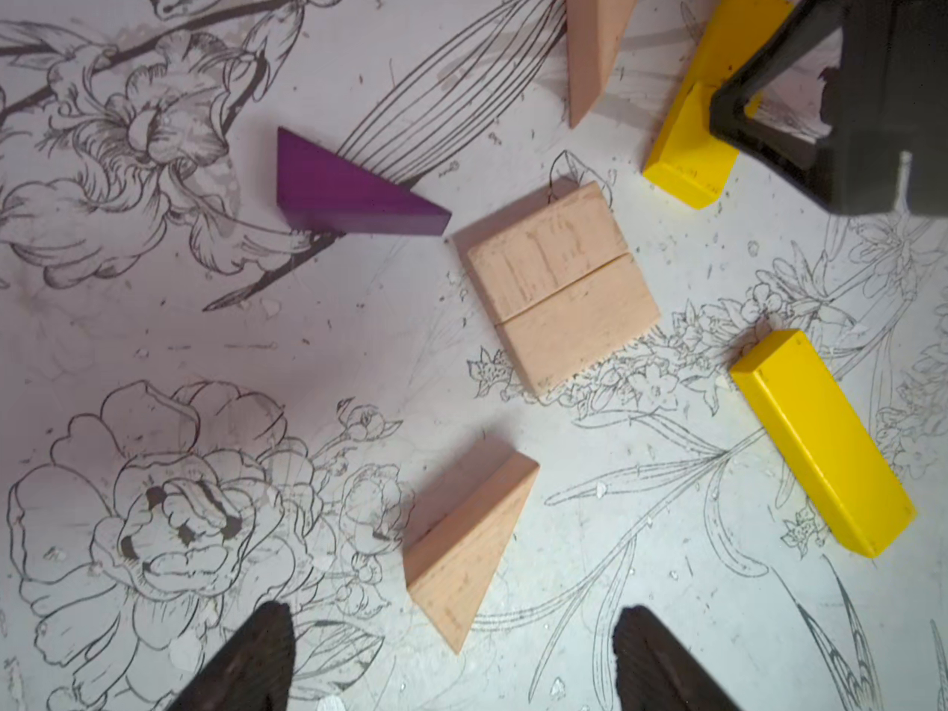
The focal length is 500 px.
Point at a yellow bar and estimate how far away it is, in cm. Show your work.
Location: (783, 378)
Edges: (760, 342), (889, 544)
Size in the image = √((889 − 760)² + (544 − 342)²) = 240 px
Physical size ≈ 9.6 cm
Depth = focal length × physical size / size in the image = 500 × 9.6 / 240 = 20.0 cm
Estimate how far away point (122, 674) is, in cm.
17.8
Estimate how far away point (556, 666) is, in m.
0.202
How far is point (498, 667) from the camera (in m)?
0.198
